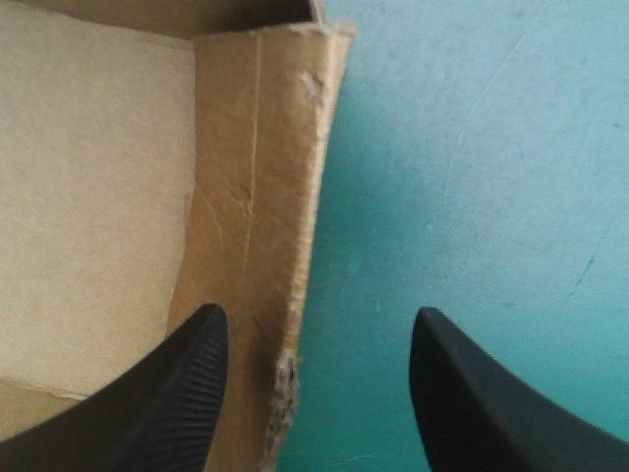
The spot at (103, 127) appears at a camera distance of 20.7 cm.
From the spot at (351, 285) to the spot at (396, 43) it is 10.3 cm.
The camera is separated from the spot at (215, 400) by 11.0 cm.
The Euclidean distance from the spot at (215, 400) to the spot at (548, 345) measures 16.1 cm.
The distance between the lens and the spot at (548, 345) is 21.2 cm.
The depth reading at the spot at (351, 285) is 21.4 cm.
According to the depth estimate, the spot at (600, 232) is 20.2 cm from the camera.
